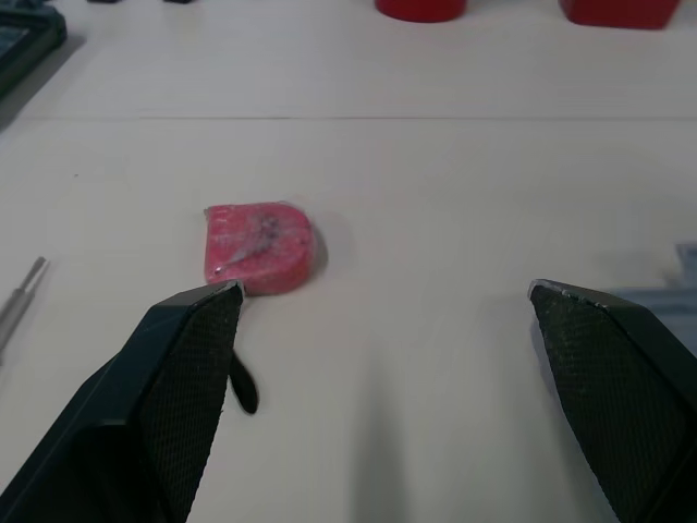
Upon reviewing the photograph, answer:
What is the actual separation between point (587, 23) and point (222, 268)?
0.514 metres

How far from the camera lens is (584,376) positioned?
79 mm

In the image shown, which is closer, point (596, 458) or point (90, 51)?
point (596, 458)

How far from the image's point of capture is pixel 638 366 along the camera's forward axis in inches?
2.54

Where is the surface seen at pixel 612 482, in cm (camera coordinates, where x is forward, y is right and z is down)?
(7.0, 4.4, 3.7)

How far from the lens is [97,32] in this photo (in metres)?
0.459

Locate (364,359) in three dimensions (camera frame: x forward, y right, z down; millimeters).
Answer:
(200, 6, 47)

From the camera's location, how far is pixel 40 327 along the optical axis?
0.675ft

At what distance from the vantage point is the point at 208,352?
7.9cm

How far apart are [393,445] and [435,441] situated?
1.7 centimetres

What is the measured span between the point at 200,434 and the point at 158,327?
21mm

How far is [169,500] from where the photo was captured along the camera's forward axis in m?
0.063

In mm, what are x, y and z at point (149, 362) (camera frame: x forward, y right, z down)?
(62, -29, 15)

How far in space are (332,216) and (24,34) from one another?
13.78 inches

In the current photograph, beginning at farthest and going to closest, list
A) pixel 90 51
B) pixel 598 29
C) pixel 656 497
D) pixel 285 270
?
pixel 598 29
pixel 90 51
pixel 285 270
pixel 656 497

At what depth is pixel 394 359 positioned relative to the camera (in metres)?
0.200

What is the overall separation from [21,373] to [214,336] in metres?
0.166

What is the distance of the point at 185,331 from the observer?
6.9cm

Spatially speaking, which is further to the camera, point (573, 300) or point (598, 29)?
point (598, 29)

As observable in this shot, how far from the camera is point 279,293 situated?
0.225 m

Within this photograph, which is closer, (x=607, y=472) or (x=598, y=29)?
(x=607, y=472)

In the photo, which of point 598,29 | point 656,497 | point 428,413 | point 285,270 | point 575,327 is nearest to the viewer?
point 656,497

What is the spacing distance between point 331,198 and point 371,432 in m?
0.151
